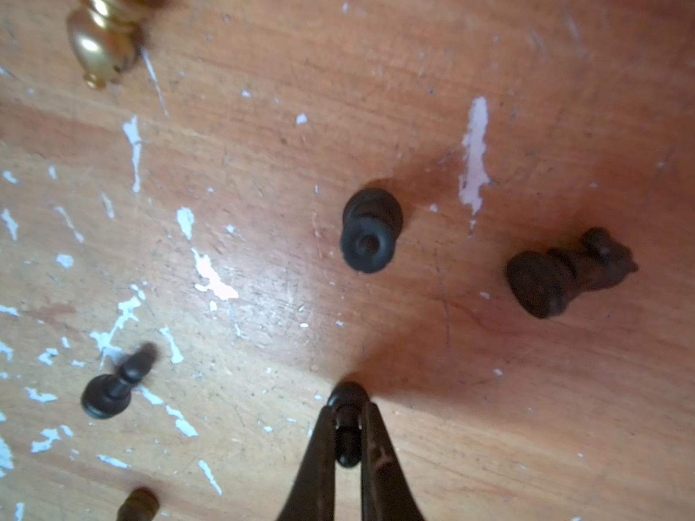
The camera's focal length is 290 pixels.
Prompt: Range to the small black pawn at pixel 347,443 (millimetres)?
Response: 92 mm

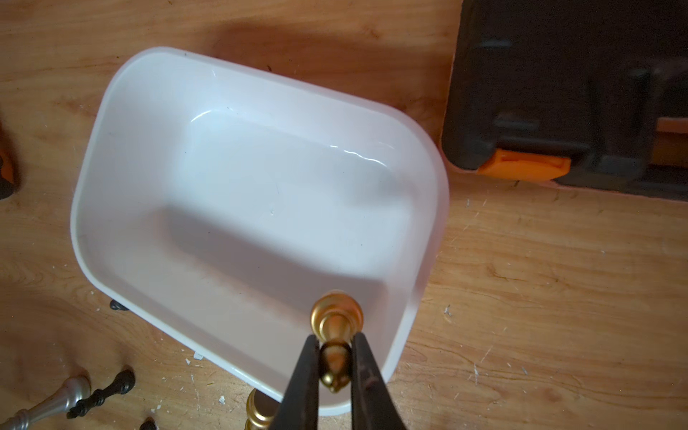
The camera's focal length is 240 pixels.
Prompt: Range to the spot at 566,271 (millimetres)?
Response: 163 mm

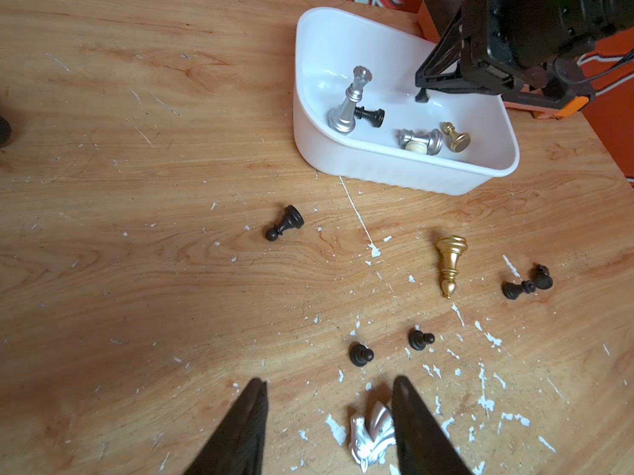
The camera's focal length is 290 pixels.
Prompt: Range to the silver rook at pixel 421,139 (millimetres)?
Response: 323 mm

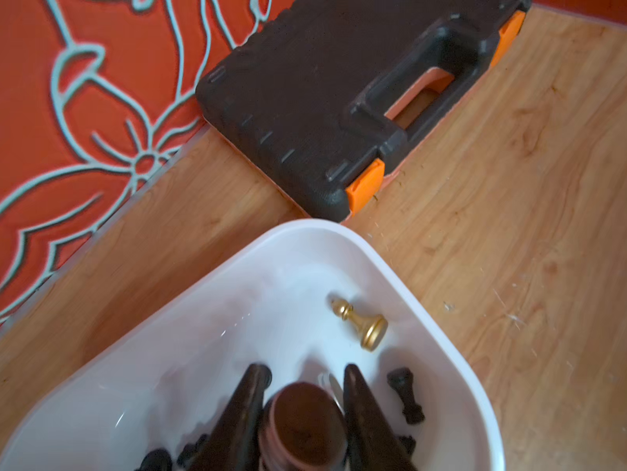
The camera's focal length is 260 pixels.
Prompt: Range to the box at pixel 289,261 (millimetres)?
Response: 192 mm

